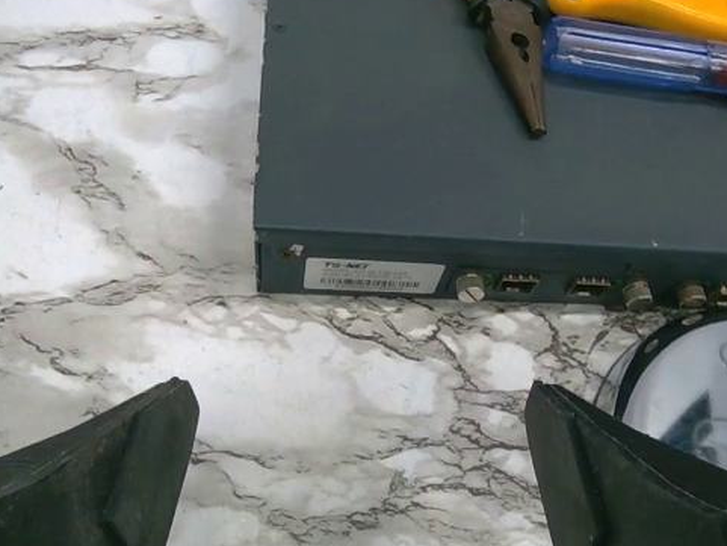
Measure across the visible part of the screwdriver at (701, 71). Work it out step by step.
True span ~ 1.9 cm
Edge pixels: (699, 92), (705, 43)
Apparent span = sqrt((705 - 699)**2 + (92 - 43)**2) = 49 px
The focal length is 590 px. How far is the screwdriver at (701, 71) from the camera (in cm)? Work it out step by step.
Depth = focal length * true span / apparent span = 590 * 1.9 / 49 = 22.9 cm
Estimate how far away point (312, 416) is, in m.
0.21
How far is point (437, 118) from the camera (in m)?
0.22
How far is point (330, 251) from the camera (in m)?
0.20
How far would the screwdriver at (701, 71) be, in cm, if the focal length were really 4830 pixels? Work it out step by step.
Depth = focal length * true span / apparent span = 4830 * 1.9 / 49 = 187.3 cm
